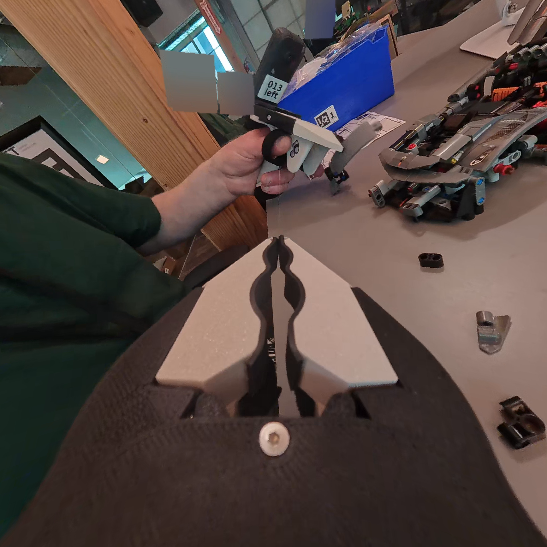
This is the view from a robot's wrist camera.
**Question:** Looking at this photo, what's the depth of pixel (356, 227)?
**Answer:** 26.5 cm

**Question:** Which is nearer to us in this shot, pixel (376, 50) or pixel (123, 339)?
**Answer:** pixel (123, 339)

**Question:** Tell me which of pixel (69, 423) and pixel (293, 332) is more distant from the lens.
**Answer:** pixel (69, 423)

